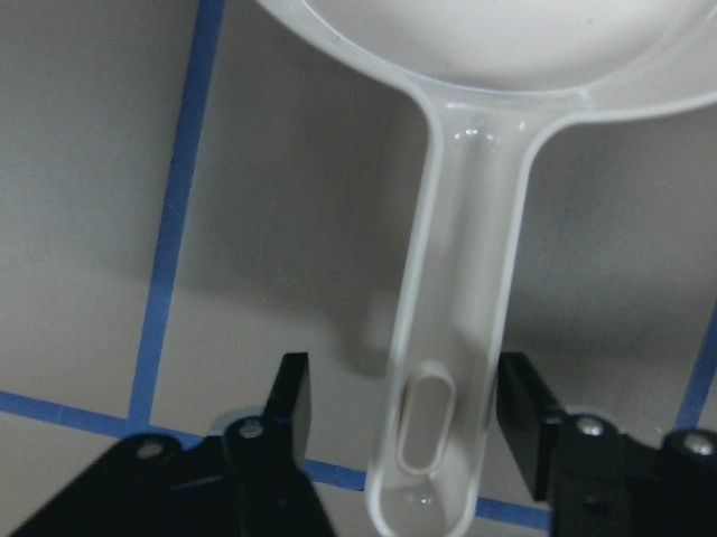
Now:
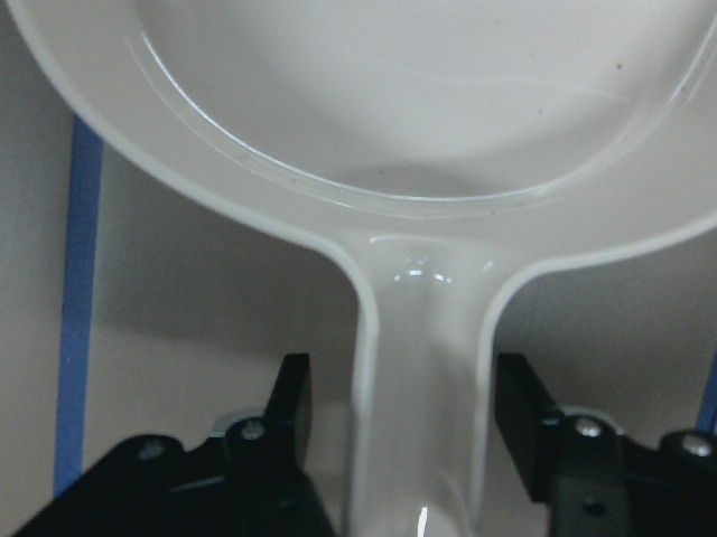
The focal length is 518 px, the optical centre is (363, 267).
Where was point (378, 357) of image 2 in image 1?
[440, 198]
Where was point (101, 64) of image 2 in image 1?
out of view
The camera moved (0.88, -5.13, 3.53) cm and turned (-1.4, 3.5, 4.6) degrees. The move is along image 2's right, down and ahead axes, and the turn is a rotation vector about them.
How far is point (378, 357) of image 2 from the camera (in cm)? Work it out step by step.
Match in image 1: (440, 198)
Lens distortion: small
Corrected for the turn = (440, 198) rotated by (1.4, -3.5, -4.6) degrees = (402, 181)
Shift in y = 181 - 357 = -176 px
Pixels from centre = 181 - 267 = -86 px
Depth = (focal length * move down - pixels from centre * move ahead) / shift = (518 * (-5.13) - (-86) * 3.53) / (-176) = (-2657.34 - (-303.58)) / (-176) = -2353.76 / (-176) = 13.4 cm
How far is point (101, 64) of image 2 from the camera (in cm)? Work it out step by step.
Match in image 1: out of view, so can't triangulate
Estimated depth ≈ 14.9 cm
